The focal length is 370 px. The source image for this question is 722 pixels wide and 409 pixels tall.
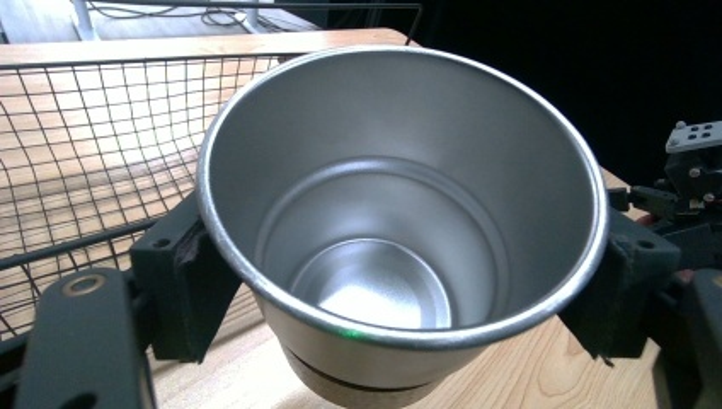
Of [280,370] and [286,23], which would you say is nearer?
[280,370]

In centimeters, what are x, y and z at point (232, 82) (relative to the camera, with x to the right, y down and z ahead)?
(-13.6, -12.9, 39.0)

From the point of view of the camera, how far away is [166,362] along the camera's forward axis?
19.0cm

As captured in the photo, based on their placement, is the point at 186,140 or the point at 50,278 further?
the point at 186,140

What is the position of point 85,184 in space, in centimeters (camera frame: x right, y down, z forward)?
(-19.1, -1.4, 25.4)

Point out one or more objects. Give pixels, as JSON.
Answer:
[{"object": "shiny steel cup", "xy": [401, 230]}]

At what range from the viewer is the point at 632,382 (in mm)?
247

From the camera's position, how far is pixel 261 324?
216mm

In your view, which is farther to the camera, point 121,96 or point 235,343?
point 121,96

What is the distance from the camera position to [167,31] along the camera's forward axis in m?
1.708

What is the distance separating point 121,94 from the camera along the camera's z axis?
0.333 m

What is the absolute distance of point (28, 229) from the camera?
221 mm

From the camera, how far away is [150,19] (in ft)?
5.760

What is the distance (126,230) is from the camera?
0.466 feet

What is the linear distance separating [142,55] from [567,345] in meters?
0.475

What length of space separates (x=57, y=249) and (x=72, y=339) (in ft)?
0.326
